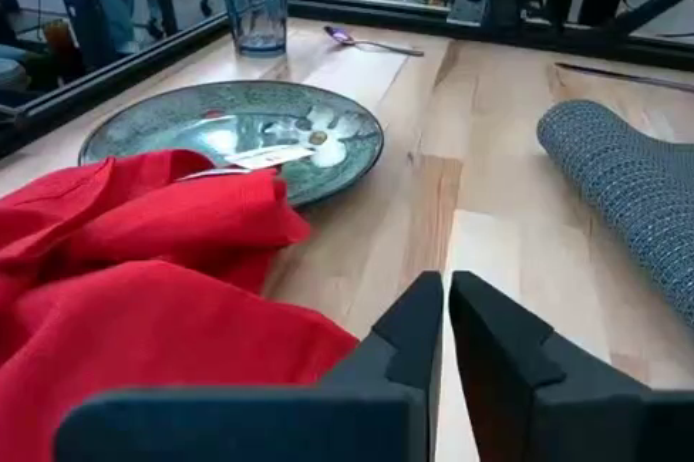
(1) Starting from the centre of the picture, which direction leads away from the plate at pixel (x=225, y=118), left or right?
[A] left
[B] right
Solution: [B]
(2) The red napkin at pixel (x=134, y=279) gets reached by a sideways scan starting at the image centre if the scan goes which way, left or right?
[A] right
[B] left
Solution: [B]
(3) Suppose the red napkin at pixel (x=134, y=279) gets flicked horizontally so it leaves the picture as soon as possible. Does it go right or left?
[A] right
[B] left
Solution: [B]
